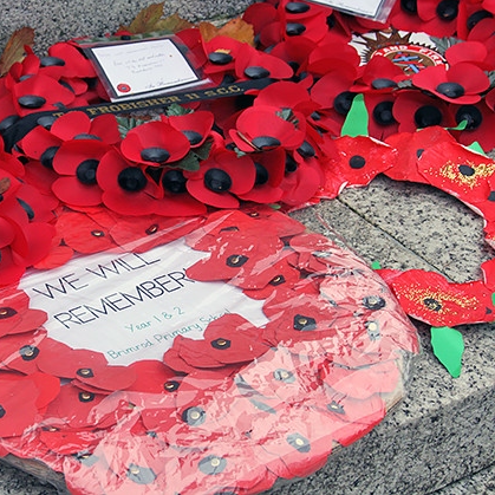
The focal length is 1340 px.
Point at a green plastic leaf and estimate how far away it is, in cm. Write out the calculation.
Pixel: (448, 349)
Endpoints: (441, 327), (457, 376)
Span in pixels = √((457 − 441)² + (376 − 327)²) = 52 px
Actual span ≈ 4.1 cm
Distance = focal length × actual span / span in pixels = 1340 × 4.1 / 52 = 105.7 cm
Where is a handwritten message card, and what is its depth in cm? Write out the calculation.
Pixel: (134, 303)
Endpoints: (32, 303), (261, 303)
Span in pixels = 261 − 32 = 229 px
Actual span ≈ 18.3 cm
Distance = focal length × actual span / span in pixels = 1340 × 18.3 / 229 = 107.1 cm
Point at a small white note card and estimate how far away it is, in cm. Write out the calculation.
Pixel: (144, 67)
Endpoints: (98, 65), (206, 82)
Span in pixels = √((206 − 98)² + (82 − 65)²) = 109 px
Actual span ≈ 10.8 cm
Distance = focal length × actual span / span in pixels = 1340 × 10.8 / 109 = 132.8 cm
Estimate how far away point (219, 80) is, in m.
1.346
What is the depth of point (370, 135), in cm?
129.1
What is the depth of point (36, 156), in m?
1.192
